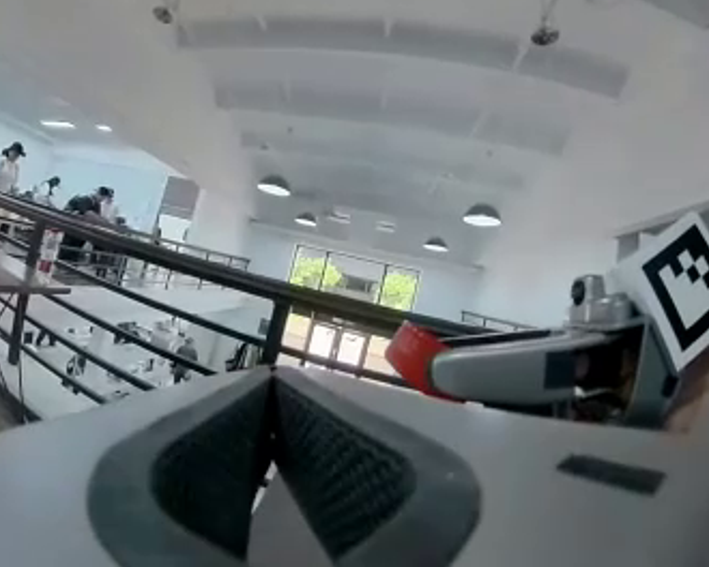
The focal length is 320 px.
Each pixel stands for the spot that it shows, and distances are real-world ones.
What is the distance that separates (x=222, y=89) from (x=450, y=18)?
12.439ft

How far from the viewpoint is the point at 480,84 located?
144.67 inches

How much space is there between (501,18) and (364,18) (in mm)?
1437

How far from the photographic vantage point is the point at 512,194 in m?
6.258

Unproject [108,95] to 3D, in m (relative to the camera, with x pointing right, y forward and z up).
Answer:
(-2.731, 2.534, 2.071)

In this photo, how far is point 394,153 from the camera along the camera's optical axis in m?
5.733

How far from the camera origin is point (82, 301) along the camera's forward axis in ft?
9.830

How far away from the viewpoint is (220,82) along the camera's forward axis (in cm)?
426.2

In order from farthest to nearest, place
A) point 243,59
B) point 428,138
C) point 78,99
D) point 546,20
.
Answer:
1. point 428,138
2. point 243,59
3. point 78,99
4. point 546,20

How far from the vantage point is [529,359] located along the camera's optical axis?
0.171 metres

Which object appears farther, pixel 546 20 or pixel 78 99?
pixel 78 99

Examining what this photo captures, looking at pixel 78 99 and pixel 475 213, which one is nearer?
pixel 78 99

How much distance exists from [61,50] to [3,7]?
74.6 cm

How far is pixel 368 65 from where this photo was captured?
3.599 metres

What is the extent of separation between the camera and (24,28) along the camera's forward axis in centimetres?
125.9

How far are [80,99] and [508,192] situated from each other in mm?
7132

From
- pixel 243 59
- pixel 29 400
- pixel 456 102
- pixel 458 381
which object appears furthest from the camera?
pixel 456 102

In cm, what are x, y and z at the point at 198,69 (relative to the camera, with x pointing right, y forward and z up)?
(-231.4, 388.7, 330.7)

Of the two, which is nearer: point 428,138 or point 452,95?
point 452,95

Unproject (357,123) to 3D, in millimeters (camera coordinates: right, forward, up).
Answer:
(142, 4823, 2529)

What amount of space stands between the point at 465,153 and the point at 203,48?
4.487m

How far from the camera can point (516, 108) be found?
4.027 metres

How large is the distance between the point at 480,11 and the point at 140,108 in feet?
13.563
